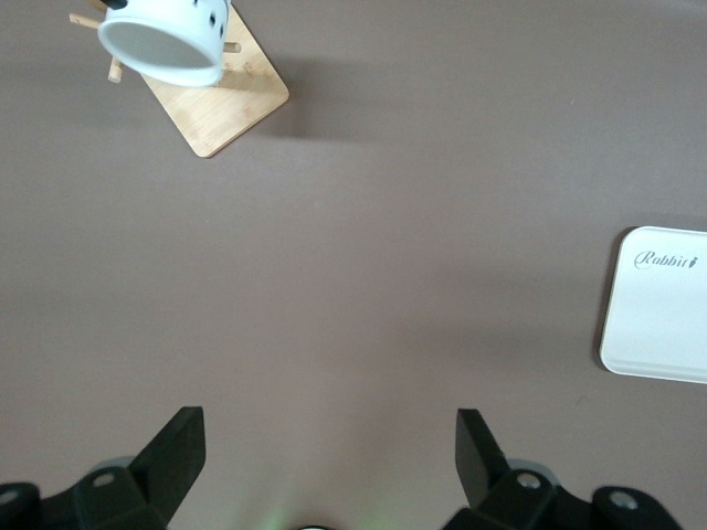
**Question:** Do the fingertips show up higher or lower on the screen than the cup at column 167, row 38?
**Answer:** Lower

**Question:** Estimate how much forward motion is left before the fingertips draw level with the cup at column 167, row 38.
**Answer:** 19.5cm

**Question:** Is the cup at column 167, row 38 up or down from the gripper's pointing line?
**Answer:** Up

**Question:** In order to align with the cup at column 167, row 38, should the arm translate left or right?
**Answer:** Left

